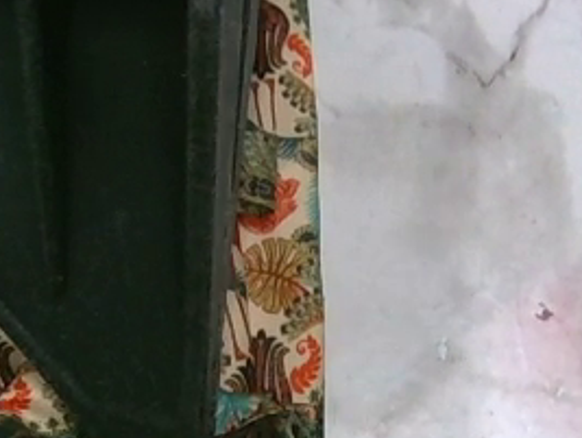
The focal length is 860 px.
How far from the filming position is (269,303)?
0.154 meters

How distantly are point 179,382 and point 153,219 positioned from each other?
0.081 ft

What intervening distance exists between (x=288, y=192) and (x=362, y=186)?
0.021 metres

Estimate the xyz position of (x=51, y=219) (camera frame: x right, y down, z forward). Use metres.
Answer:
(-0.033, 0.000, 0.116)

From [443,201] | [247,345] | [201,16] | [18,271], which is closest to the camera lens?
[201,16]

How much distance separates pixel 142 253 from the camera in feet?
0.391

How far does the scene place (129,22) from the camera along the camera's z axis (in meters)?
0.112

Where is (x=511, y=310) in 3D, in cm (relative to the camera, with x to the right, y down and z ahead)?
(4.3, 1.8, 17.2)

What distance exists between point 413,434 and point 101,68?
8.8cm

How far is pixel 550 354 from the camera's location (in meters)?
0.170

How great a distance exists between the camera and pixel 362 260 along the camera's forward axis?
0.561ft

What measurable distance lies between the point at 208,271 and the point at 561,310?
87 millimetres

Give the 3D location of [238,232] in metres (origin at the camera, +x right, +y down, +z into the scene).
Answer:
(-0.010, 0.003, 0.155)

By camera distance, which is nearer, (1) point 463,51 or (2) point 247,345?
(2) point 247,345

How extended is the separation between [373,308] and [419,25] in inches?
2.62

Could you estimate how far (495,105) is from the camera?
0.192 m

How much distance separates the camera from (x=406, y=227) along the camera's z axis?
0.576 feet

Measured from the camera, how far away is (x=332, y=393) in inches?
6.23

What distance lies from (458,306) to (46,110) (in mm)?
93

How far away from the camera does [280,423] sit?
0.125 metres

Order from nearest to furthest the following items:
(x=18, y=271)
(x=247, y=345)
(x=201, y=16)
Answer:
(x=201, y=16) < (x=18, y=271) < (x=247, y=345)

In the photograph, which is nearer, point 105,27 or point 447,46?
point 105,27

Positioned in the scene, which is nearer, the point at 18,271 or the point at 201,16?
the point at 201,16
